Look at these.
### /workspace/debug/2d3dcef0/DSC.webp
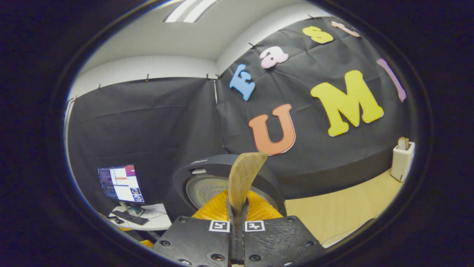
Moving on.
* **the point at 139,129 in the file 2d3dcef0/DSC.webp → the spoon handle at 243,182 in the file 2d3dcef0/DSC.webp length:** 1208 mm
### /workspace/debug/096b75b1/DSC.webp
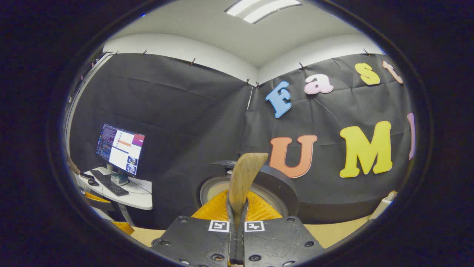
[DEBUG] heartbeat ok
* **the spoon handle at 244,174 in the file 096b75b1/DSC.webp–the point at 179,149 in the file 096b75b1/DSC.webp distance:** 1015 mm
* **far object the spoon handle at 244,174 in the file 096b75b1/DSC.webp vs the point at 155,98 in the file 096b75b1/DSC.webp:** the point at 155,98 in the file 096b75b1/DSC.webp
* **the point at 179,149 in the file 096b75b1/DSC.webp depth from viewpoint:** 993 mm
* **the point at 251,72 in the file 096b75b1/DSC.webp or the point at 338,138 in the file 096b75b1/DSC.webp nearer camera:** the point at 338,138 in the file 096b75b1/DSC.webp
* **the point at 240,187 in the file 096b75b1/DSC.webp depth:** 105 mm
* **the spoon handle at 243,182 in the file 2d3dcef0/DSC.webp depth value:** 105 mm
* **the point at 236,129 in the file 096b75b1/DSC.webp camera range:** 1220 mm
